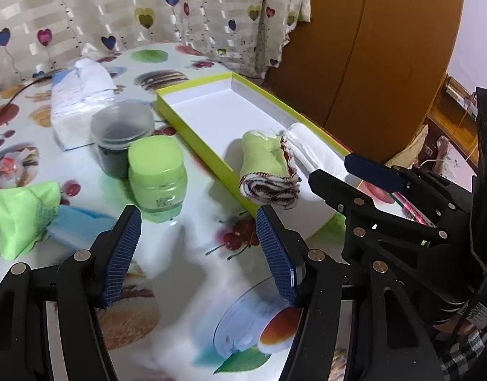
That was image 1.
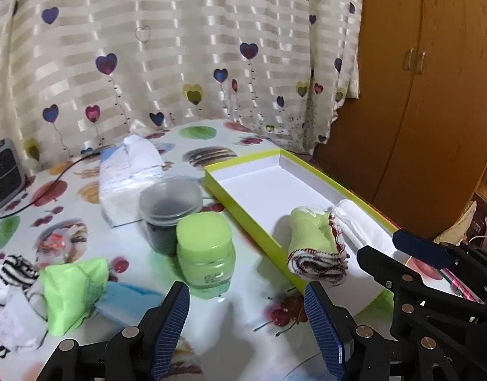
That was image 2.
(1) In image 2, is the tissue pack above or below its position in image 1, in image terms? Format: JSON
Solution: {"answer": "below"}
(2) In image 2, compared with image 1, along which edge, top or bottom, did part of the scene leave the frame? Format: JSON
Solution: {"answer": "bottom"}
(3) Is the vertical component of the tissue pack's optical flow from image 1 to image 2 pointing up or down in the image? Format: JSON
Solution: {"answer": "down"}
